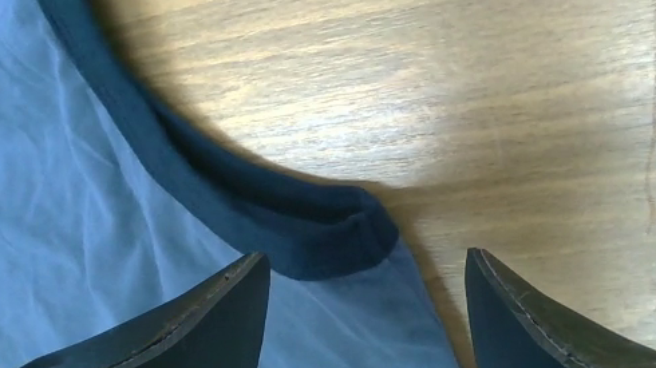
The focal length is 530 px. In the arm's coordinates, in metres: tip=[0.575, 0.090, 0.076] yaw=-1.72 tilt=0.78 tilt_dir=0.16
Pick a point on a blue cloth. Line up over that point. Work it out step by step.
Blue cloth: at (82, 229)
Spot straight below the gripper: (399, 234)
Offset right in the picture: about -0.144 m
Offset up in the picture: about -0.006 m
Picture right, in the arm's axes = (cos(yaw), sin(yaw)) = (cos(-1.72), sin(-1.72)) = (-0.149, -0.989)
Picture up, in the arm's axes = (-sin(yaw), cos(yaw)) = (0.989, -0.149)
Move = offset right * picture right + offset up * picture up = -0.144 * (-0.149, -0.989) + (-0.006) * (0.989, -0.149) = (0.016, 0.143) m
New position = tip + move = (0.575, 0.090) + (0.016, 0.143) = (0.591, 0.233) m
Length of the move = sqrt(0.016^2 + 0.143^2) = 0.144 m
Lined up before moving (within 0.02 m)? 0.144 >= 0.02, so no
